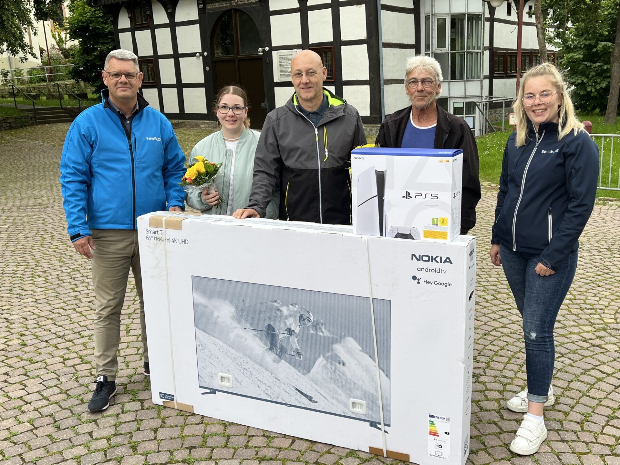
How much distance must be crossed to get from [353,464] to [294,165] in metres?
1.78

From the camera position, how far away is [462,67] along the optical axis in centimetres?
1783

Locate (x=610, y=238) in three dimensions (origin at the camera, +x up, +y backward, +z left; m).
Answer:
(-0.07, -7.21, -3.76)

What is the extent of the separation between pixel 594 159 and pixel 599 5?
19.6 metres

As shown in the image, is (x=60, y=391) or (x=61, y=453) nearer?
(x=61, y=453)

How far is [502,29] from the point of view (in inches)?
785

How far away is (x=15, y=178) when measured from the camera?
1314 centimetres

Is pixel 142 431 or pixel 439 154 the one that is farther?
pixel 142 431

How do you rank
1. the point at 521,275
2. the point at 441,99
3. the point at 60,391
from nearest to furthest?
the point at 521,275 < the point at 60,391 < the point at 441,99

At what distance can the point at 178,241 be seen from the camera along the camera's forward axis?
3.43 m

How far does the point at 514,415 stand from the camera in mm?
3484

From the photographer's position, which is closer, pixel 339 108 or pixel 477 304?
pixel 339 108

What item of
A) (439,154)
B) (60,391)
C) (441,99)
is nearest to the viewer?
(439,154)

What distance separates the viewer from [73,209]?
3.50 meters

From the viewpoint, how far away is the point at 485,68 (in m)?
19.3

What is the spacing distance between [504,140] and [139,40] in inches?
532

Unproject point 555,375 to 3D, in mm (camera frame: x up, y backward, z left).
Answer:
(-977, -3946, -1673)

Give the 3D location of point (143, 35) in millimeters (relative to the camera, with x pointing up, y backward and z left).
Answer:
(6960, -21279, 5854)

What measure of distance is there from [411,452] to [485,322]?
7.02 ft

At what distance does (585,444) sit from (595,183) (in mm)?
1435

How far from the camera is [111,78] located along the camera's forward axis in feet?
11.7

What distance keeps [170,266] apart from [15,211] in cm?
761

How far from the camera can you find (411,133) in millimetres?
3788
